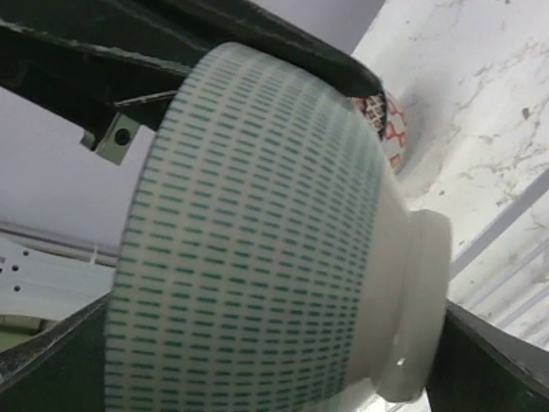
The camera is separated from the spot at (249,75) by 11 cm.
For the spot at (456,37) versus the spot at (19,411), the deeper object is the spot at (456,37).
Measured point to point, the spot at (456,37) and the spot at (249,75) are 45 cm apart.
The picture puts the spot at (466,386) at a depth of 11 cm.
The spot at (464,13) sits 50 cm from the camera.
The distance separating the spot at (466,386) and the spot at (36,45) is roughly 14 cm.
